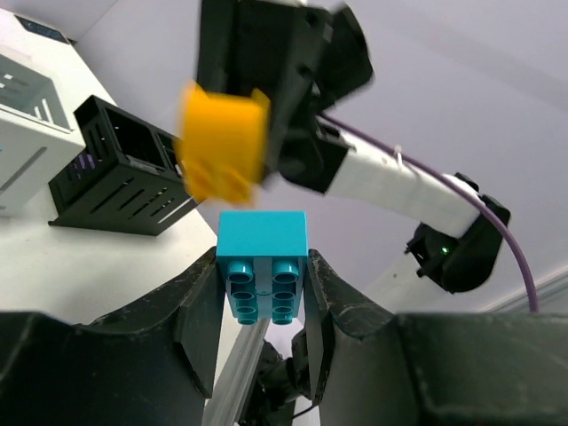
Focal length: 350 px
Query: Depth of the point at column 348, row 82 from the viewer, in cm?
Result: about 30.6 cm
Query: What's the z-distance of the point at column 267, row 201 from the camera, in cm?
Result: about 80.5 cm
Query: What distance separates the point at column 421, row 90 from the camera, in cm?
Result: about 68.3 cm
